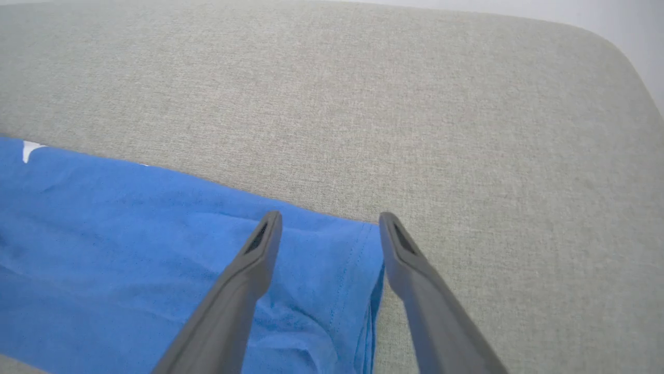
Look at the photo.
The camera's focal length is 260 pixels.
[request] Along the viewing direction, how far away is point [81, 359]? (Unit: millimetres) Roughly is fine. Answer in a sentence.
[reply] Point [81, 359] is at a depth of 131 millimetres.
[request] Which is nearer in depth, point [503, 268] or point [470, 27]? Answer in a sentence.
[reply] When point [503, 268] and point [470, 27] are compared by distance to the camera, the closer is point [503, 268].
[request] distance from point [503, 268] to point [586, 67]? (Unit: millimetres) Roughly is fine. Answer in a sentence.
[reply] The actual distance between point [503, 268] and point [586, 67] is close to 259 millimetres.
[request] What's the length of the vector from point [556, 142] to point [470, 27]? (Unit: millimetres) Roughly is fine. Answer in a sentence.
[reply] Measured in 3D, the distance from point [556, 142] to point [470, 27] is 170 millimetres.
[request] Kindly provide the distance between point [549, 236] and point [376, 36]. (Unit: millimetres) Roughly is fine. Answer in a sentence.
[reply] Going straight from point [549, 236] to point [376, 36] covers 256 millimetres.
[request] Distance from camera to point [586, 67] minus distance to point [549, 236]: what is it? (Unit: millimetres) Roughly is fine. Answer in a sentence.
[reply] Behind point [549, 236], at a greater camera distance, sits point [586, 67], by 76 millimetres.
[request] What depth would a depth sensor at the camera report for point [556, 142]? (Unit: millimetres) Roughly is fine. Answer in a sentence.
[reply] The z-distance from the camera to point [556, 142] is 213 millimetres.
